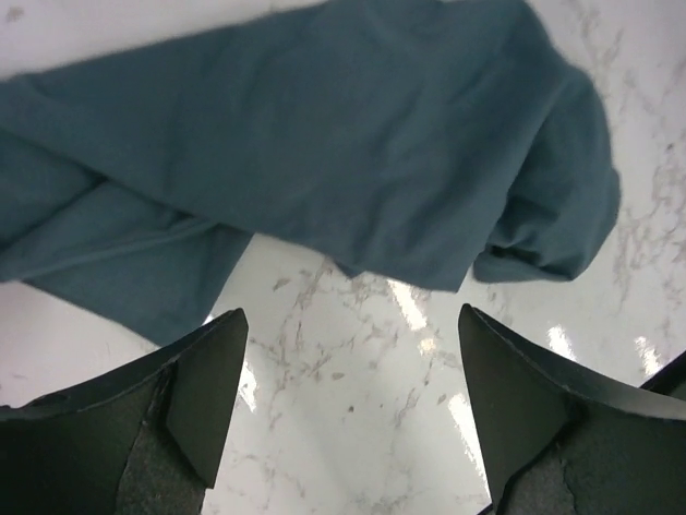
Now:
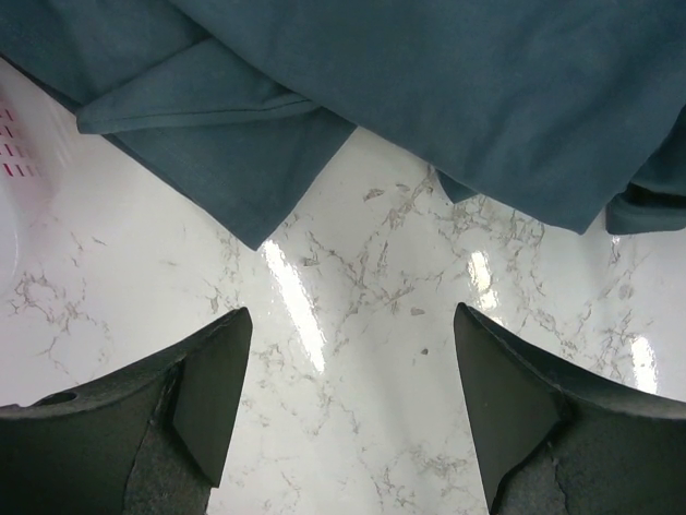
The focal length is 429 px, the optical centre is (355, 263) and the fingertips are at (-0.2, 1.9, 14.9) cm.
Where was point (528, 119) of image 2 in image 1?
[396, 209]
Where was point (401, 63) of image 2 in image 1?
[284, 178]
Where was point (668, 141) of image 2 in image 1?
[506, 209]
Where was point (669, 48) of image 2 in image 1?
[491, 145]
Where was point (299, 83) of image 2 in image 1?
[197, 206]
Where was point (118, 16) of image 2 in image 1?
[16, 170]
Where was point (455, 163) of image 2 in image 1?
[345, 251]
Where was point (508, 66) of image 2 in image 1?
[374, 168]
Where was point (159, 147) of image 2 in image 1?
[75, 281]
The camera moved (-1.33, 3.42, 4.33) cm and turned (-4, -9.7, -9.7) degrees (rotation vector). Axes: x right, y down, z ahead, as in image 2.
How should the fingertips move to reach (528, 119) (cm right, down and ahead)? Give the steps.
Match in image 1: (396, 209)
Lens distortion: small
Without the rotation = (396, 209) rotated by (4, 9.7, 9.7) degrees = (483, 190)
Shift in y = 190 - 119 = 71 px
Pixels from centre = 190 - 263 = -73 px
Depth = (focal length * move down - pixels from centre * move ahead) / shift = (429 * 3.42 - (-73) * 4.33) / 71 = (1467.18 - (-316.09)) / 71 = 1783.27 / 71 = 25.1 cm
Right of the camera = (x - centre x) * depth / focal length = (528 - 355) * 25.1 / 429 = 10.1 cm
Down from the camera = (y - centre y) * depth / focal length = (119 - 263) * 25.1 / 429 = -8.4 cm
Offset = (right, down, depth) - fingertips = (10.1, -8.4, 25.1) - (-0.2, 1.9, 14.9) = (10.3, -10.3, 10.2) cm
Is that point where the fingertips would close? no
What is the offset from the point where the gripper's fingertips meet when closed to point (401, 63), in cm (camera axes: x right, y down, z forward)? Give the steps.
Match in image 1: (284, 178)
Lens distortion: small
Without the rotation = (284, 178) rotated by (4, 9.7, 9.7) degrees = (374, 143)
Shift in y = 143 - 63 = 80 px
Pixels from centre = 143 - 263 = -120 px
Depth = (focal length * move down - pixels from centre * move ahead) / shift = (429 * 3.42 - (-120) * 4.33) / 80 = (1467.18 - (-519.6)) / 80 = 1986.78 / 80 = 24.8 cm
Right of the camera = (x - centre x) * depth / focal length = (401 - 355) * 24.8 / 429 = 2.7 cm
Down from the camera = (y - centre y) * depth / focal length = (63 - 263) * 24.8 / 429 = -11.6 cm
Offset = (right, down, depth) - fingertips = (2.7, -11.6, 24.8) - (-0.2, 1.9, 14.9) = (2.9, -13.5, 9.9) cm
Is that point where the fingertips would close? no
